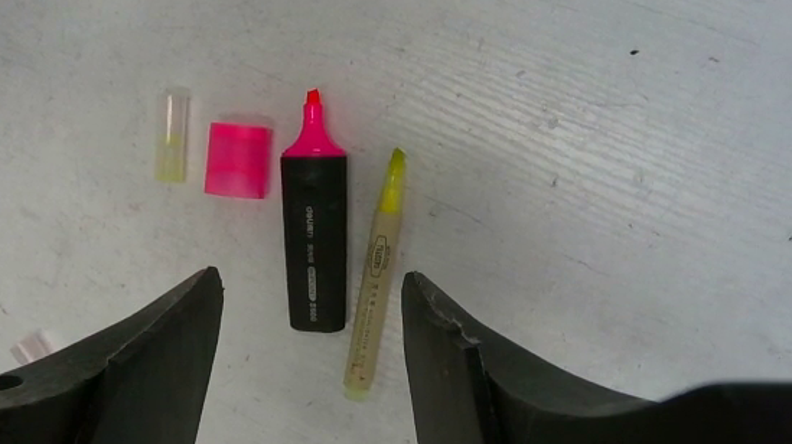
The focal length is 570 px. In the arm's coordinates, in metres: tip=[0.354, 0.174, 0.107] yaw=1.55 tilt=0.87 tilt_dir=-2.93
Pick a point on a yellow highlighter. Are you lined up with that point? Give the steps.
Yellow highlighter: at (385, 225)
Going straight down, the gripper lands at: (372, 254)
Gap right in the picture ≈ 0.006 m
Gap up in the picture ≈ 0.012 m
Picture right, in the arm's axes = (cos(yaw), sin(yaw)) = (cos(1.55), sin(1.55)) = (0.021, 1.000)
Picture up, in the arm's axes = (-sin(yaw), cos(yaw)) = (-1.000, 0.021)
Move = gap right × picture right + gap up × picture up = 0.006 × (0.021, 1.000) + 0.012 × (-1.000, 0.021) = (-0.012, 0.006) m
New position = tip + move = (0.354, 0.174) + (-0.012, 0.006) = (0.342, 0.180) m
Length of the move = √((-0.012)² + 0.006²) = 0.013 m
Lined up (within 0.02 m)? 0.013 < 0.02, so yes
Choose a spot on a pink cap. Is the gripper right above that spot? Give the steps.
Pink cap: at (238, 146)
Going straight down, the gripper lands at: (372, 254)
Gap right in the picture ≈ -0.055 m
Gap up in the picture ≈ 0.044 m
Picture right, in the arm's axes = (cos(yaw), sin(yaw)) = (cos(1.55), sin(1.55)) = (0.021, 1.000)
Picture up, in the arm's axes = (-sin(yaw), cos(yaw)) = (-1.000, 0.021)
Move = gap right × picture right + gap up × picture up = -0.055 × (0.021, 1.000) + 0.044 × (-1.000, 0.021) = (-0.045, -0.054) m
New position = tip + move = (0.354, 0.174) + (-0.045, -0.054) = (0.309, 0.120) m
Length of the move = √((-0.045)² + (-0.054)²) = 0.070 m
Lined up (within 0.02 m)? 0.070 ≥ 0.02, so no
